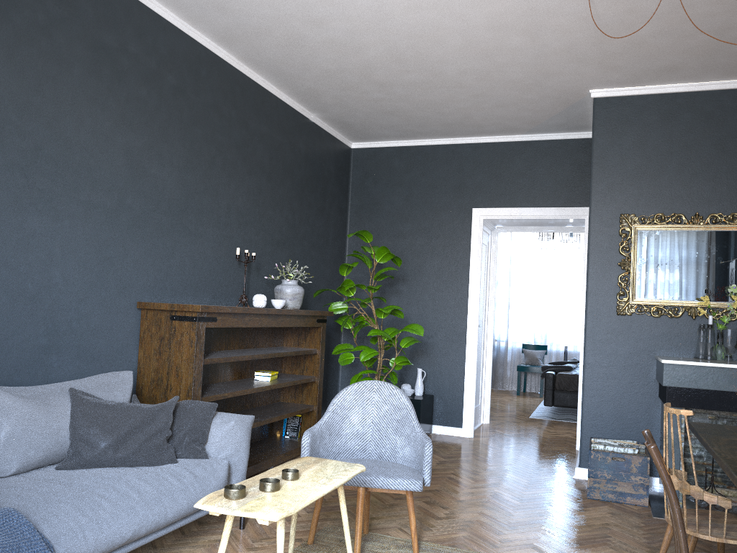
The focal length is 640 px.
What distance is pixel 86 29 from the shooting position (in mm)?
3403

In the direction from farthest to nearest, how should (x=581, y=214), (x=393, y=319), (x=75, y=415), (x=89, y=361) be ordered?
1. (x=393, y=319)
2. (x=581, y=214)
3. (x=89, y=361)
4. (x=75, y=415)

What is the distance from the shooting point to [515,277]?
1070cm

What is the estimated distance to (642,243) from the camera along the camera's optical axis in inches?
189

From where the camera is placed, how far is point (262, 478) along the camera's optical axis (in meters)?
2.23

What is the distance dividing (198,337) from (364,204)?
3465 mm

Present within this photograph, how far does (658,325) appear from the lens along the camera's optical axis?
4749 mm

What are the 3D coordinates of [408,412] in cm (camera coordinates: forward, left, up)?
(331, -21, -65)

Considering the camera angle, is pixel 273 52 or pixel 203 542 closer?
pixel 203 542

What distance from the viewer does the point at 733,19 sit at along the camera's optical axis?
3.73 m

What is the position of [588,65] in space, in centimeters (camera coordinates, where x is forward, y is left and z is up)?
(451, -156, 156)

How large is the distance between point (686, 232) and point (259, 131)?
11.0 ft

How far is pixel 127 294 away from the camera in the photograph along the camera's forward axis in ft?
12.4

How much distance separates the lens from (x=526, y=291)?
1063cm

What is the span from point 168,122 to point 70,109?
804 millimetres

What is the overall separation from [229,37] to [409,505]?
3238 mm

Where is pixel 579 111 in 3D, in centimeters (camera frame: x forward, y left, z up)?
(551, -182, 151)

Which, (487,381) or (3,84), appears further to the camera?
(487,381)

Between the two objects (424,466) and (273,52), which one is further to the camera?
(273,52)

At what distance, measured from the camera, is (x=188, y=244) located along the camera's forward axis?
430 cm

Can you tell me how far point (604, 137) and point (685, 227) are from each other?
0.91 meters

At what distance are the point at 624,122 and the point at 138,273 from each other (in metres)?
3.72

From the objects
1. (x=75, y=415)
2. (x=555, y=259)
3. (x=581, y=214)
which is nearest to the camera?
(x=75, y=415)
